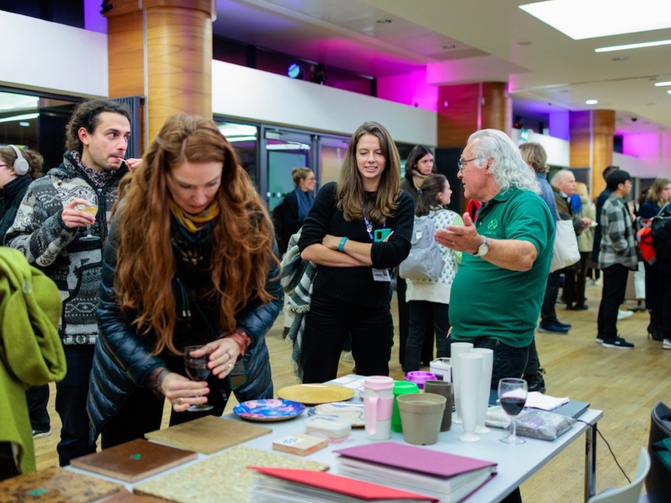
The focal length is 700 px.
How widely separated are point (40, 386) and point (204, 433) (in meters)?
2.40

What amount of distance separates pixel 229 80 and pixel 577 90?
7.38m

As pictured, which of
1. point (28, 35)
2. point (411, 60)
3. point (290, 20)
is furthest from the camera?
point (411, 60)

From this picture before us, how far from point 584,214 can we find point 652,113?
707cm

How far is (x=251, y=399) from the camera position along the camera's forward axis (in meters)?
1.98

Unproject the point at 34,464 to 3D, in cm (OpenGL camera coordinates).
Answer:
(-67, -48, -156)

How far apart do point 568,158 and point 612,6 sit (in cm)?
875

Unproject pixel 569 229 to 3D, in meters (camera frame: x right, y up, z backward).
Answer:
(1.58, 0.15, -4.71)

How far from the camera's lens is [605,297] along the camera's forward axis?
621 centimetres

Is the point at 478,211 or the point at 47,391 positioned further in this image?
the point at 47,391

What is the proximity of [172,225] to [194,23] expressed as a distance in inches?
188

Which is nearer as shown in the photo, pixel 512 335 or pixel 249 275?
pixel 249 275

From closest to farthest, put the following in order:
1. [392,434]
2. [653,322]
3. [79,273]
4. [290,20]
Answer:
1. [392,434]
2. [79,273]
3. [653,322]
4. [290,20]

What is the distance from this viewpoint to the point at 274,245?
2.00 meters

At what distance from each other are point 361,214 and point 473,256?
0.59m

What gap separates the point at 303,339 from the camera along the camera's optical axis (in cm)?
300

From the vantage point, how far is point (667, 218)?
6.15 meters

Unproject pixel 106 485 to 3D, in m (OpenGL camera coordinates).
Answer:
(-0.44, -0.45, -1.35)

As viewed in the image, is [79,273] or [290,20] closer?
[79,273]

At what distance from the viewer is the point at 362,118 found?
947cm

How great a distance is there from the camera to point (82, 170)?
235 centimetres

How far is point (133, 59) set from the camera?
6.10m

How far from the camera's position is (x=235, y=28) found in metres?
8.50
